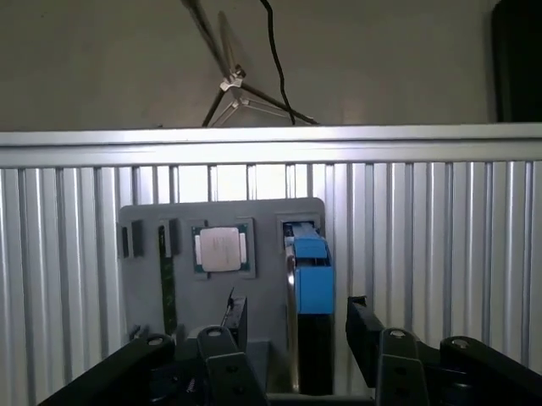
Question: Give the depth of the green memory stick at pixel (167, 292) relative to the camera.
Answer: about 0.317 m

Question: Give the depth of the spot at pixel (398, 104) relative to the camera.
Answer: about 1.136 m

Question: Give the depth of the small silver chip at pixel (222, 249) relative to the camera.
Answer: about 0.318 m

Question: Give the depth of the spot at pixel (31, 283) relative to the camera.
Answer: about 0.345 m

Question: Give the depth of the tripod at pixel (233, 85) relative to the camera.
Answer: about 0.811 m

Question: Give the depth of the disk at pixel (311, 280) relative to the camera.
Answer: about 0.179 m

